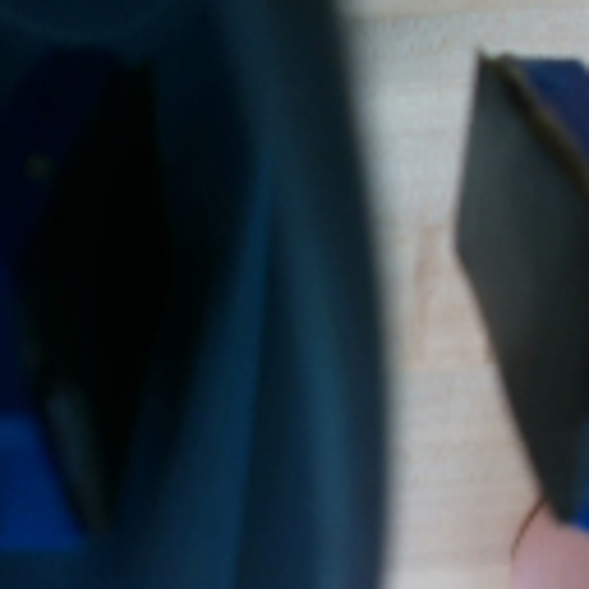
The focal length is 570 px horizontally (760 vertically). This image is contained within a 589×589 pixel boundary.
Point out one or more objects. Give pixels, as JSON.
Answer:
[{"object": "blue cup", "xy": [255, 324]}]

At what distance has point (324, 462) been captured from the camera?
0.476 feet
